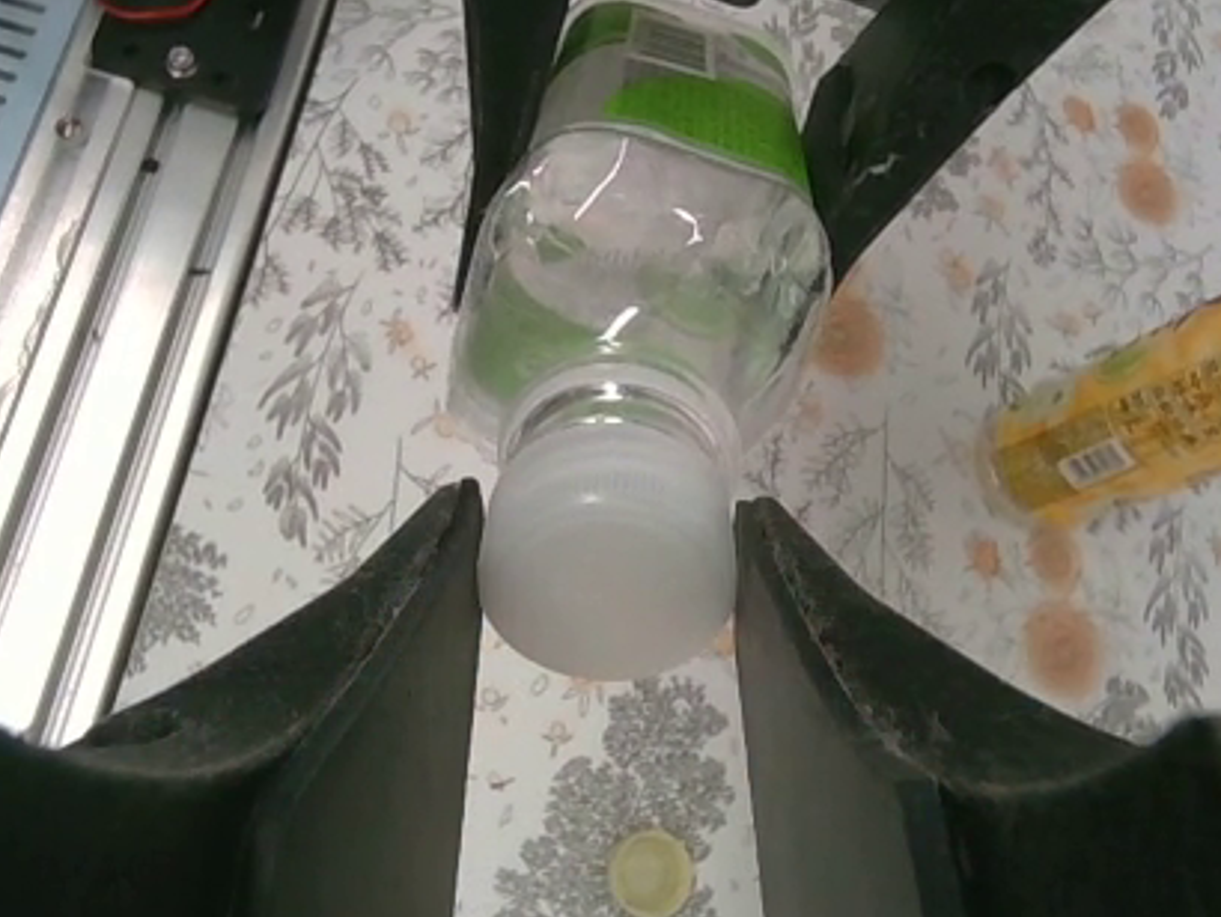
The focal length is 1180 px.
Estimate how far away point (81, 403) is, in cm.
42.8
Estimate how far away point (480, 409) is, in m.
0.190
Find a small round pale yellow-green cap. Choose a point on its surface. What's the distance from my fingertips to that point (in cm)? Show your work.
Where the fingertips would meet: at (608, 521), depth ~ 14.9 cm
Small round pale yellow-green cap: at (653, 873), depth ~ 43.5 cm
Ahead = object depth - fingertip depth = 43.5 - 14.9 = 28.6 cm
Right of the fingertips ~ 1.3 cm
Down from the fingertips ~ 16.8 cm
Total distance = sqrt(ahead**2 + right**2 + down**2) = sqrt(28.6**2 + 1.3**2 + 16.8**2) = 33.2 cm
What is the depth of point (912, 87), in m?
0.186
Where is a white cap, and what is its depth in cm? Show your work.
Pixel: (606, 567)
Opposite edges: (607, 427), (607, 677)
Apparent size = 677 - 427 = 250 px
Actual size ~ 3.1 cm
Depth = focal length * actual size / apparent size = 1180 * 3.1 / 250 = 14.6 cm
